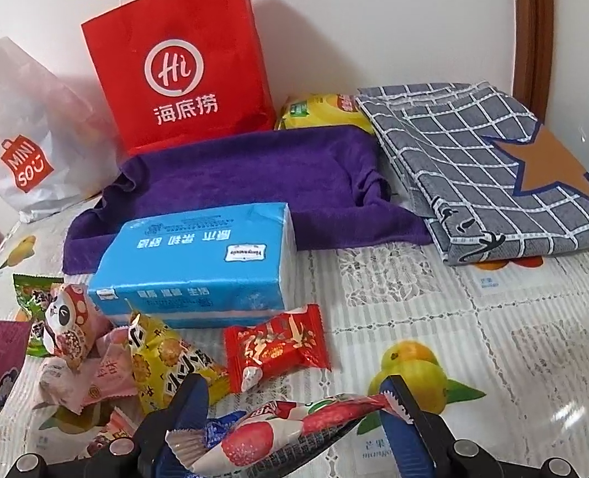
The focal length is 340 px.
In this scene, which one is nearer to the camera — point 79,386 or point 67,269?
point 79,386

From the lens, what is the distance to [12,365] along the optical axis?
15.0cm

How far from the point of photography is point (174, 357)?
0.642 feet

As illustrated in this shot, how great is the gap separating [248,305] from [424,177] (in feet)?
0.641

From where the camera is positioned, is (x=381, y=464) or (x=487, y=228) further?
(x=487, y=228)

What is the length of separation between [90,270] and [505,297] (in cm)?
40.8

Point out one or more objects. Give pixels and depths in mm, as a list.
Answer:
- folded grey checked cloth (491,166): 353 mm
- red packet (276,349): 202 mm
- blue tissue pack (199,265): 224 mm
- yellow packet (165,365): 191 mm
- red-and-white lychee candy packet (270,431): 70 mm
- panda packet (65,326): 214 mm

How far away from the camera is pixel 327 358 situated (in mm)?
210

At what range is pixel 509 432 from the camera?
0.506 feet

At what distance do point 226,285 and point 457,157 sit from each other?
12.11 inches

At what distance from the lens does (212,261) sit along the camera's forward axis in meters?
0.225

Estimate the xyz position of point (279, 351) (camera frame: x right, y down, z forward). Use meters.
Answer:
(-0.009, 0.069, 0.201)

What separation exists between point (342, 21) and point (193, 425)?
0.575 metres

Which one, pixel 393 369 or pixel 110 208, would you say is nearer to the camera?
pixel 393 369

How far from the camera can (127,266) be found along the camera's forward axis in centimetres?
23.6

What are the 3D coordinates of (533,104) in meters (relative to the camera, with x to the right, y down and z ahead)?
(0.442, -0.276, 0.490)

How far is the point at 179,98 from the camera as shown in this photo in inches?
16.84

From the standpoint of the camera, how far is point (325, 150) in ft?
1.439
